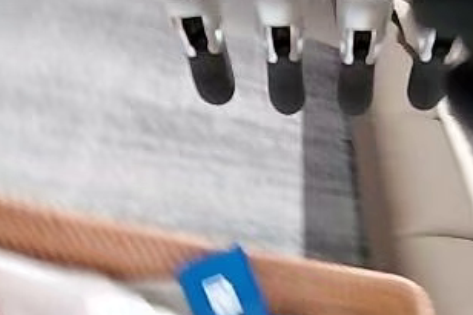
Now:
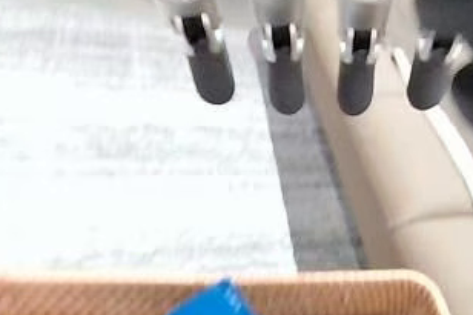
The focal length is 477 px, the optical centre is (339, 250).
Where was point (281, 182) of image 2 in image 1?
[304, 184]
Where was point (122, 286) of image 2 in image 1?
[145, 240]
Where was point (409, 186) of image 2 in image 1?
[420, 204]
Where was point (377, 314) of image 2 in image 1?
[367, 310]
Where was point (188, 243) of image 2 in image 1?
[208, 223]
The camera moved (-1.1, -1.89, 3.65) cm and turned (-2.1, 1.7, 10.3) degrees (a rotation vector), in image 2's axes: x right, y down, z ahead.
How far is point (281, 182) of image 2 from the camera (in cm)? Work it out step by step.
Same point in image 1: (304, 184)
Lens distortion: small
Corrected for the turn = (304, 184) rotated by (2.1, -1.7, -10.3) degrees = (277, 175)
Shift in y = 175 − 182 = -7 px, too small to triangulate
Depth by eye ≈ 82.3 cm
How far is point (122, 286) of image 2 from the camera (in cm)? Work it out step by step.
Same point in image 1: (145, 240)
Lens distortion: small
Corrected for the turn = (145, 240) rotated by (2.1, -1.7, -10.3) degrees = (128, 259)
Shift in y = 259 − 286 = -27 px
Pixels from centre = 259 − 250 = 9 px
Depth = (focal length × move down − pixels from centre × move ahead) ÷ shift = (477 × (-1.89) − 9 × 3.65) ÷ (-27) = (-901.53 − 32.85) ÷ (-27) = -934.38 ÷ (-27) = 34.6 cm
